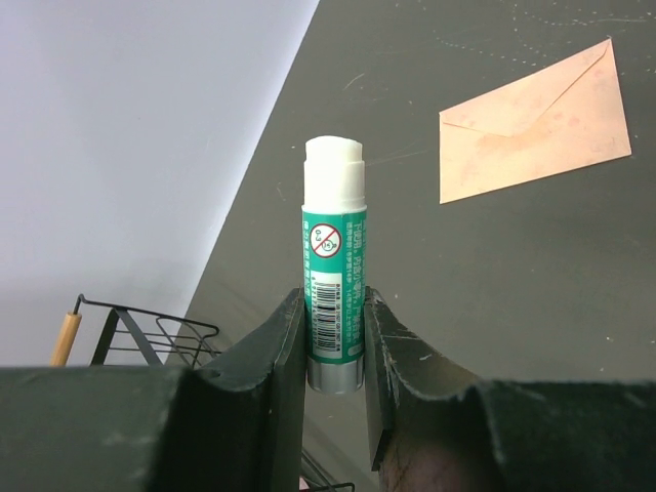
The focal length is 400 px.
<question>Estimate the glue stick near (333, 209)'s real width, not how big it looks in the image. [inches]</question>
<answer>about 0.7 in</answer>
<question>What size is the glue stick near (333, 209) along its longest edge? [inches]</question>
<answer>about 3.1 in</answer>
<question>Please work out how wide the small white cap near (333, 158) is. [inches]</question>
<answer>about 0.7 in</answer>
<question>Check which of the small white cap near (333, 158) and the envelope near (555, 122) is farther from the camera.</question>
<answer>the envelope</answer>
